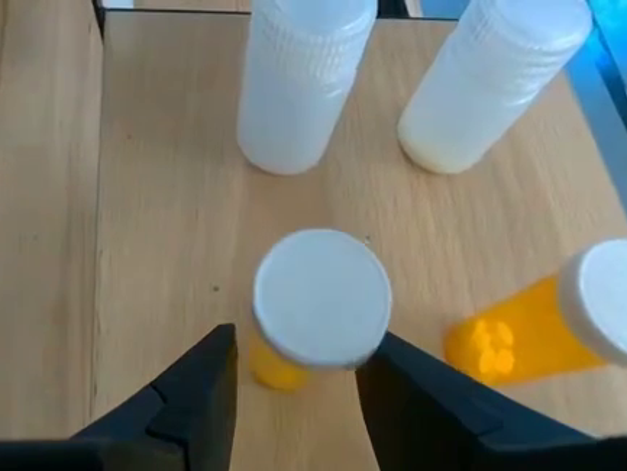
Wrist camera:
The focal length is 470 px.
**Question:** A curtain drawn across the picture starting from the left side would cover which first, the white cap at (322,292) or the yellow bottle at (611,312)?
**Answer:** the white cap

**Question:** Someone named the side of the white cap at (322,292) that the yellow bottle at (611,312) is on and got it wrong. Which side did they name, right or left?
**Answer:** left

